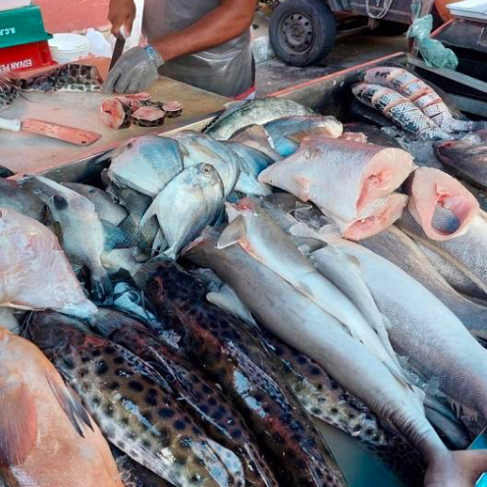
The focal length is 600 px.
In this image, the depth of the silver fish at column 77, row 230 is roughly 93.5 cm.
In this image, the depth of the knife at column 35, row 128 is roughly 141.5 cm.
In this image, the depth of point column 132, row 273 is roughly 93.6 cm.
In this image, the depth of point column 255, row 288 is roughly 91.4 cm.
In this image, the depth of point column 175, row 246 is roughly 96.9 cm.
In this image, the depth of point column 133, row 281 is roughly 93.6 cm.
